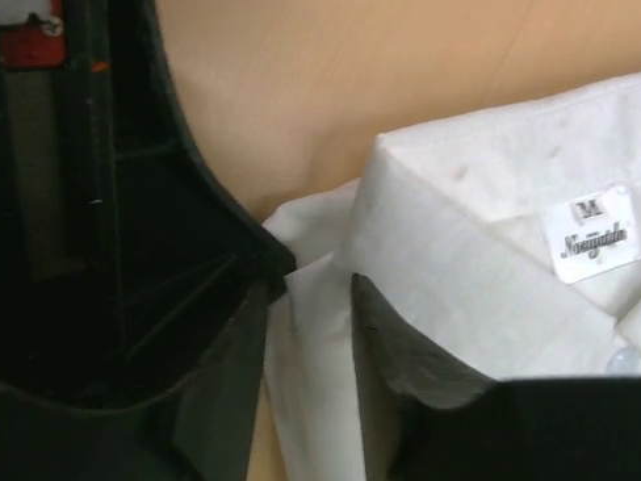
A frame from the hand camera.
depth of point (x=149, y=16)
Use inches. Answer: 3 inches
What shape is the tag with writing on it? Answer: The tag is roughly rectangular with slightly rounded corners.
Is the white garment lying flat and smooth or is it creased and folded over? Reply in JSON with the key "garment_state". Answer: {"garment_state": "creased and folded over"}
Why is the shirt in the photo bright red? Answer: It isn't red; the shirt is white.
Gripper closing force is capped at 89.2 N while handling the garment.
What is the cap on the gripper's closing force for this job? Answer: The gripper's closing force is capped at 89.2 N.
